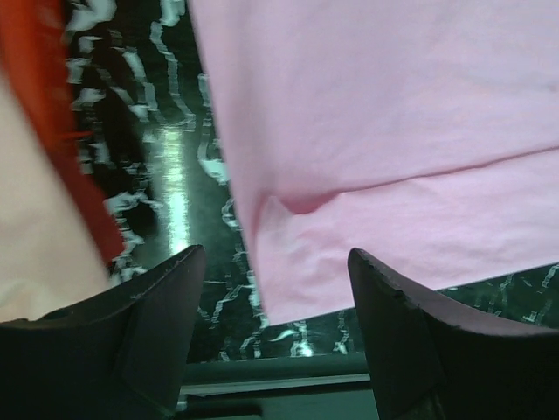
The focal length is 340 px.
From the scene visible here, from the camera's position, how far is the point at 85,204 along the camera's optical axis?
7.35 inches

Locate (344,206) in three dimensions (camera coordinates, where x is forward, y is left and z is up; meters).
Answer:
(0.273, -0.051, 0.005)

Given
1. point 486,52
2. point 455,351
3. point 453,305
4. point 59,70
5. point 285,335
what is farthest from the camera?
point 285,335

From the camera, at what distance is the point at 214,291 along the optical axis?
28.8 centimetres

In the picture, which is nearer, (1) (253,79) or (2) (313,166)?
(1) (253,79)

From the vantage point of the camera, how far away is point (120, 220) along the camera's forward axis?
26.3cm

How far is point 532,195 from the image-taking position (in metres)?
0.289

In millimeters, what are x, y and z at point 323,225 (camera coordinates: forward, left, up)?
(276, -35, -10)

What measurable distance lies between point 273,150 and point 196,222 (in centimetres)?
8.3

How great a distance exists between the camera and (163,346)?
3.89 inches

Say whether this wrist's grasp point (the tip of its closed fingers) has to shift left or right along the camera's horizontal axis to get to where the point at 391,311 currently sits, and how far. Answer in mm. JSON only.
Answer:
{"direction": "right", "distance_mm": 34}

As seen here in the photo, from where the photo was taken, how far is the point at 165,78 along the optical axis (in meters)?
0.238

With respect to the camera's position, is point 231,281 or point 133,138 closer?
point 133,138

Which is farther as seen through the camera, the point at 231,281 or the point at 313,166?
the point at 231,281

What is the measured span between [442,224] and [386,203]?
0.056 meters

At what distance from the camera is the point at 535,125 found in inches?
10.76

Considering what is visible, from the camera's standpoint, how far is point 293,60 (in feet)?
0.792

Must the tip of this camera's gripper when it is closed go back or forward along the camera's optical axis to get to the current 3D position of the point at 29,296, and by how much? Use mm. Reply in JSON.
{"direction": "forward", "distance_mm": 26}

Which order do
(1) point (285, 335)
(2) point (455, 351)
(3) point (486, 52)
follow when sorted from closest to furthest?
(2) point (455, 351), (3) point (486, 52), (1) point (285, 335)

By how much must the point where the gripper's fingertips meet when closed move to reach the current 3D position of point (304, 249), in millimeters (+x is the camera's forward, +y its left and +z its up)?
(128, -21, -10)

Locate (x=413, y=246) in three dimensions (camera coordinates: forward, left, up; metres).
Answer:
(0.292, -0.114, -0.028)

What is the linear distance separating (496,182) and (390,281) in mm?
235

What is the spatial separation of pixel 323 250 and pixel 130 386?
21.5 centimetres

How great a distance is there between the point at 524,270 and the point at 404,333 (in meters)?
0.302

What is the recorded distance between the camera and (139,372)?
3.22 inches

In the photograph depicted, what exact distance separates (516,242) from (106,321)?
13.33 inches

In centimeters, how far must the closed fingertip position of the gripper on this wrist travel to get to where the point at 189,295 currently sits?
4.0
